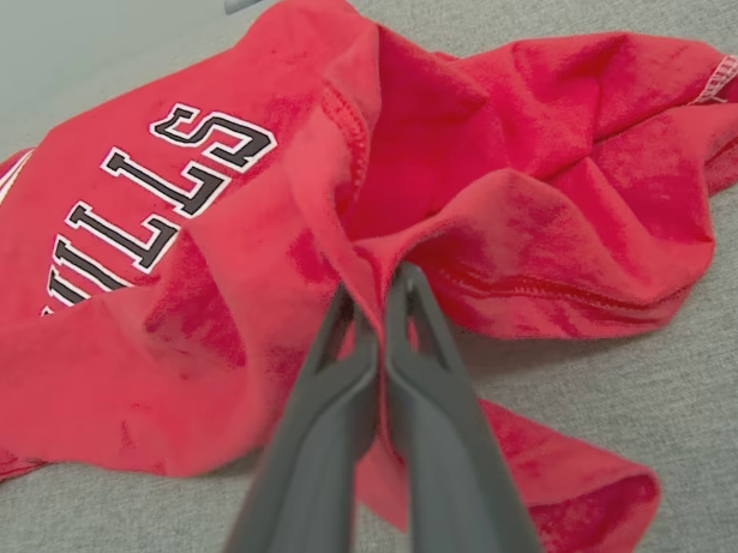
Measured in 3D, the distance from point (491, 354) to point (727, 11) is 176 mm.
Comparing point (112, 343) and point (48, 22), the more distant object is point (48, 22).
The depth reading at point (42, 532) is 245 mm.
